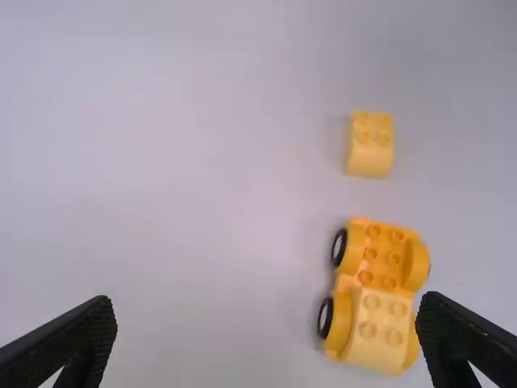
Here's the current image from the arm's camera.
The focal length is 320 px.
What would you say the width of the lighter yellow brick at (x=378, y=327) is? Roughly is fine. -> about 0.03 meters
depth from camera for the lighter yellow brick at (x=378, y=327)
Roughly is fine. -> about 0.18 meters
